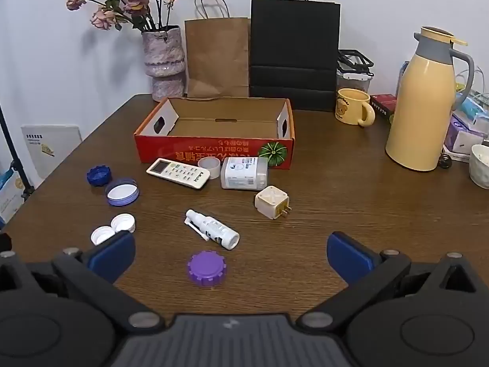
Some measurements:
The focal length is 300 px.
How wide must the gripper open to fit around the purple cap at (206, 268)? about 5.3 cm
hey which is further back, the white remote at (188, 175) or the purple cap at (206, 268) the white remote
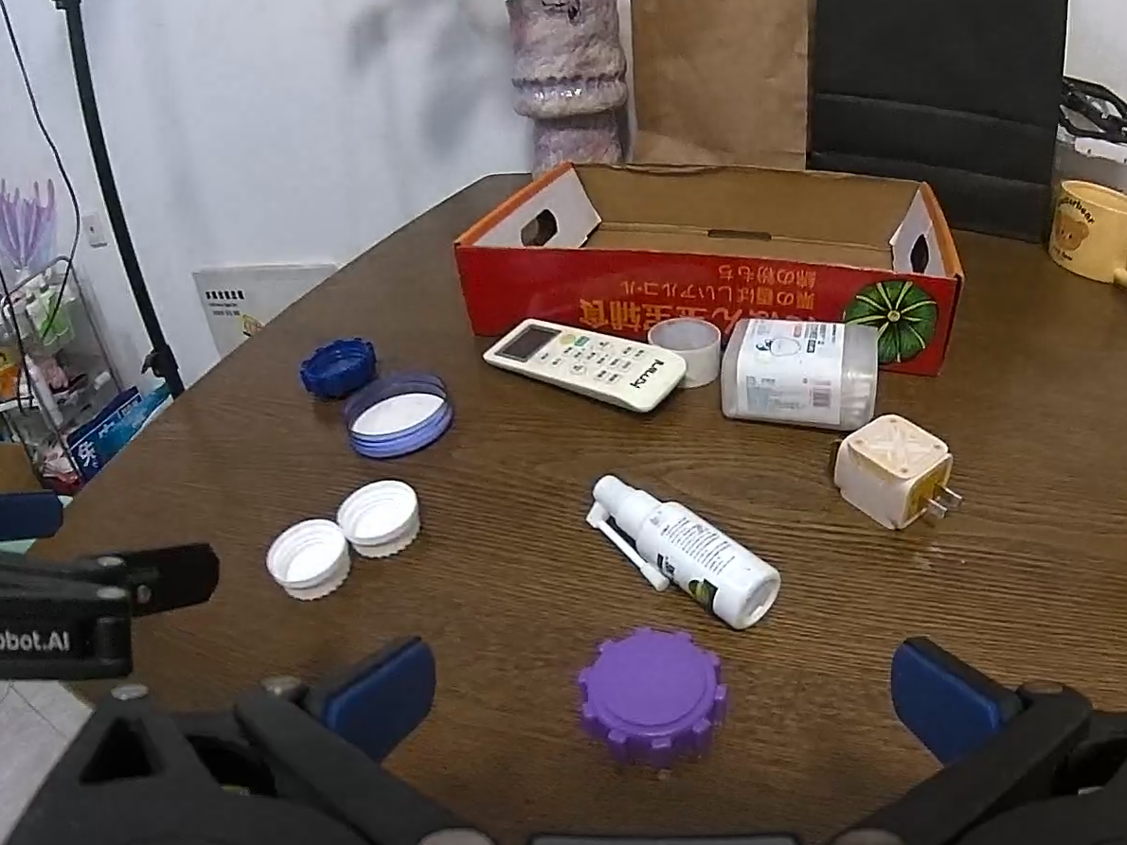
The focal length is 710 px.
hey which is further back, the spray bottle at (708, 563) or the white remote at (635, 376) the white remote
